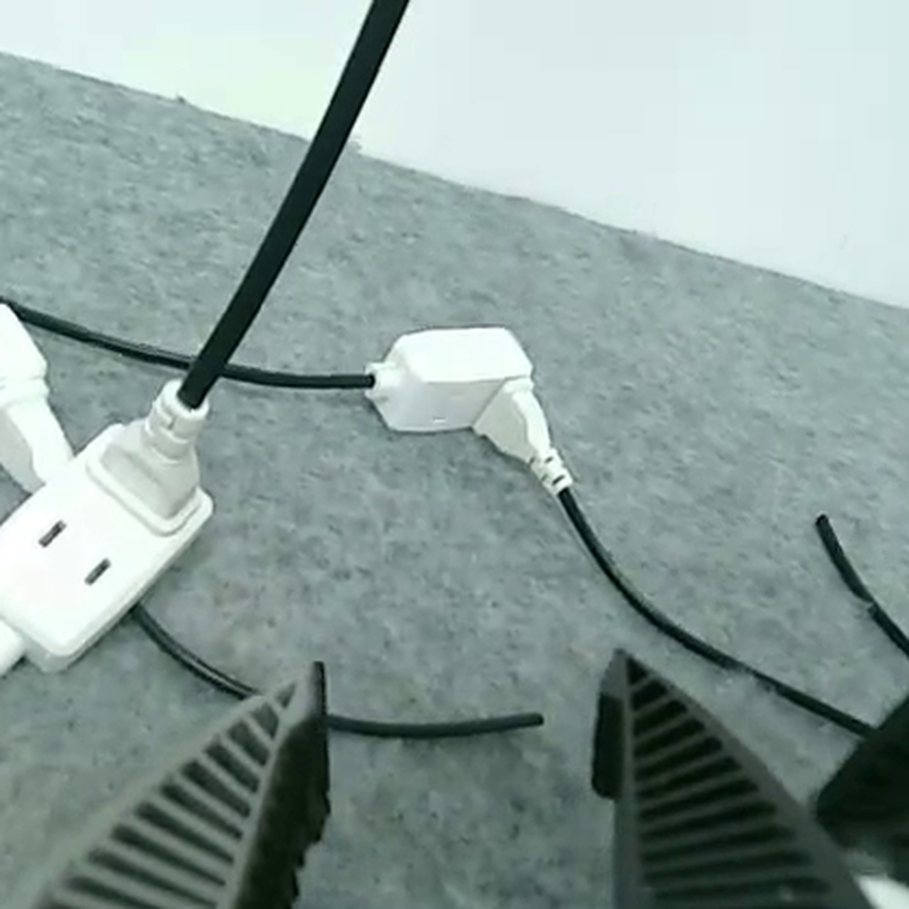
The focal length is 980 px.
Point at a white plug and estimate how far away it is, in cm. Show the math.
Position in the image: (114, 516)
Opposite edges: (44, 487), (146, 588)
Apparent size = √((146 - 44)² + (588 - 487)²) = 144 px
Physical size ≈ 3.0 cm
Distance from the camera = focal length · physical size / apparent size = 980 · 3.0 / 144 = 20.4 cm
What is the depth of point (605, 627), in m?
0.299
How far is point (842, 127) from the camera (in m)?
0.524
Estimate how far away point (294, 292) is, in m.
0.349
